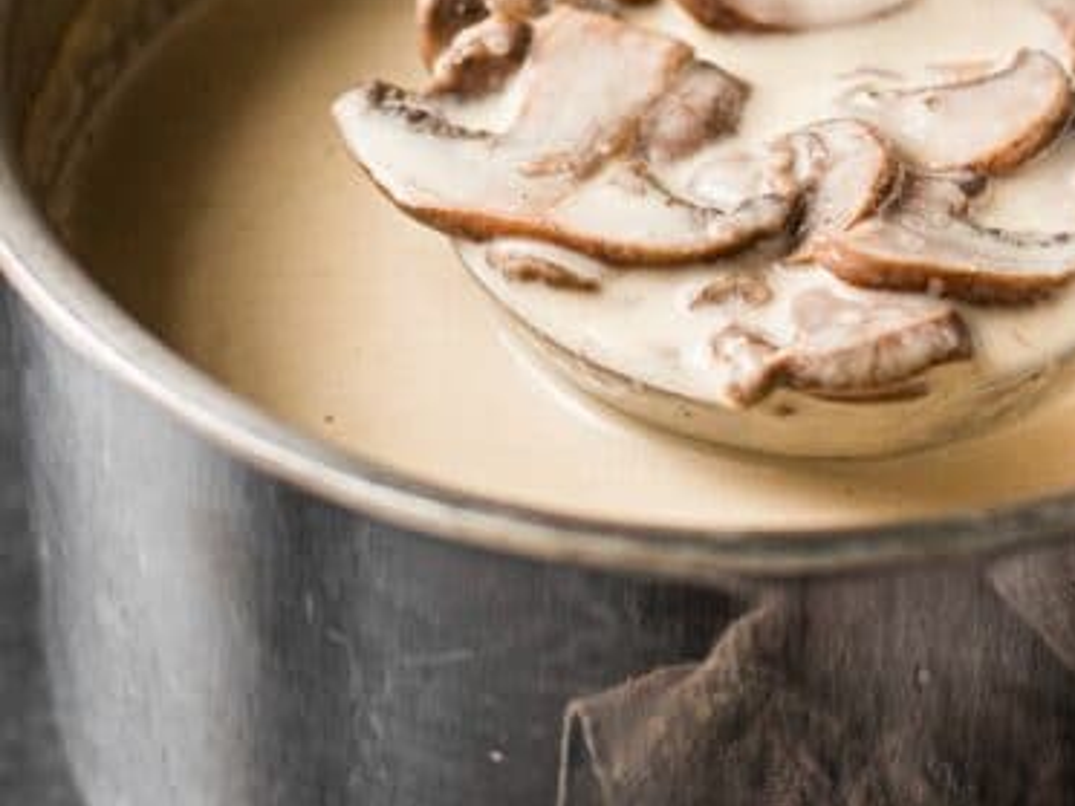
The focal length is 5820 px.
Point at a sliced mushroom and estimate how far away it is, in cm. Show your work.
Pixel: (553, 154)
Edge pixels: (342, 125), (790, 183)
Size in pixels = √((790 - 342)² + (183 - 125)²) = 452 px
Real size ≈ 4.7 cm
Distance from the camera = focal length · real size / size in pixels = 5820 · 4.7 / 452 = 60.5 cm
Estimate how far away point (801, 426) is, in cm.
58.6
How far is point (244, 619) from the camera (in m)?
0.561
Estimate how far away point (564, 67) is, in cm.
61.7
